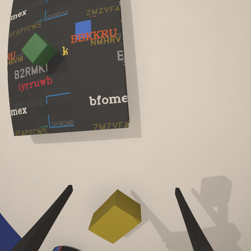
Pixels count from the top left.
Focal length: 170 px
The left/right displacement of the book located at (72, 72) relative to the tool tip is 2 in to the left.
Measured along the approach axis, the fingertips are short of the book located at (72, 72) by 3 in.
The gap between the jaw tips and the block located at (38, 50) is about 6 in.
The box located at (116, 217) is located 4 in from the end effector's fingertips.
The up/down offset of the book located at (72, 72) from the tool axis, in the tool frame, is 4 in up.
